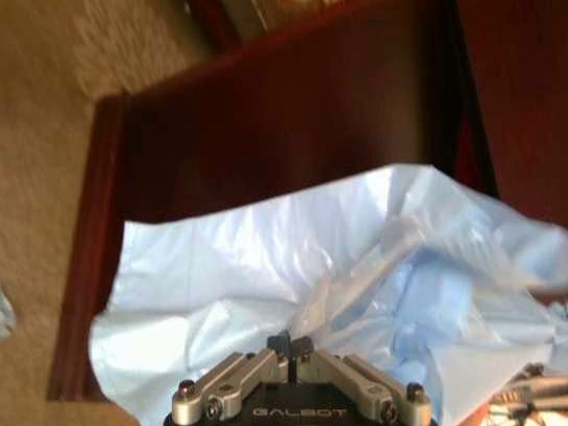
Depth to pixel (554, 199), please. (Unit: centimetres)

38.9 cm

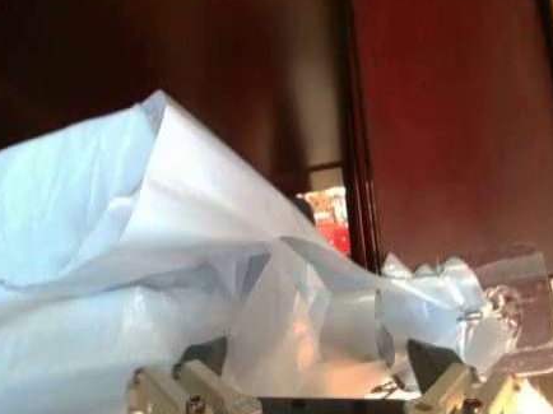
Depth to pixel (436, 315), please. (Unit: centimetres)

23.6 cm

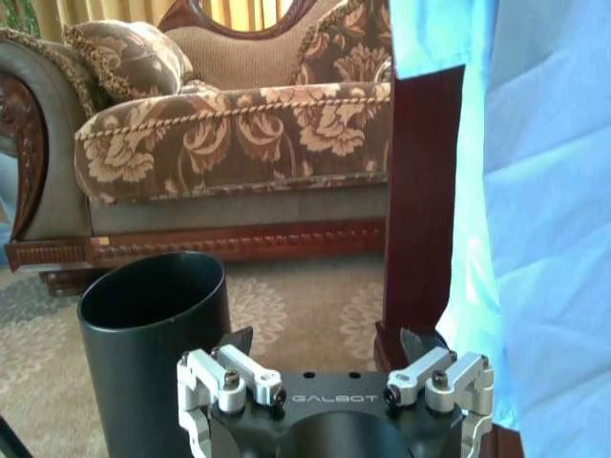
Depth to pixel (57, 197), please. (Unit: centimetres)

96.2 cm

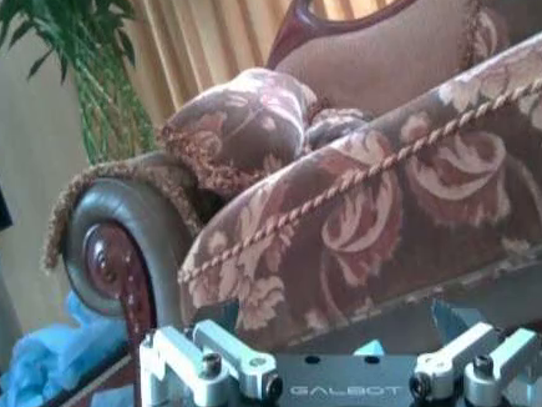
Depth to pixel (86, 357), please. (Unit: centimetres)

144.0 cm

